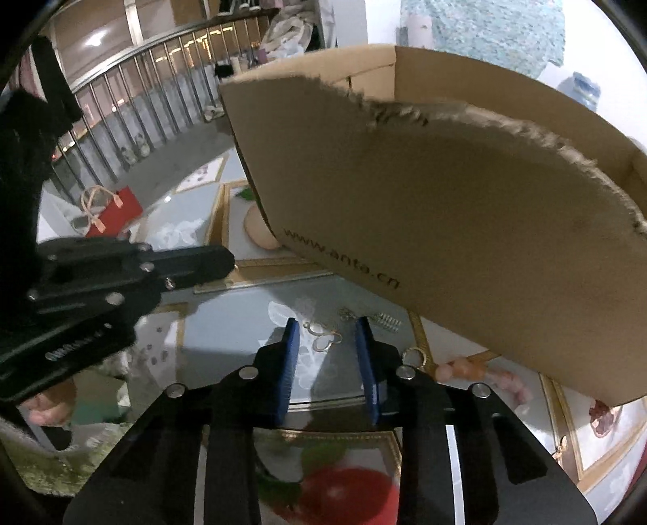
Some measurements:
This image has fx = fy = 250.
* **earrings pixel:** (324,337)
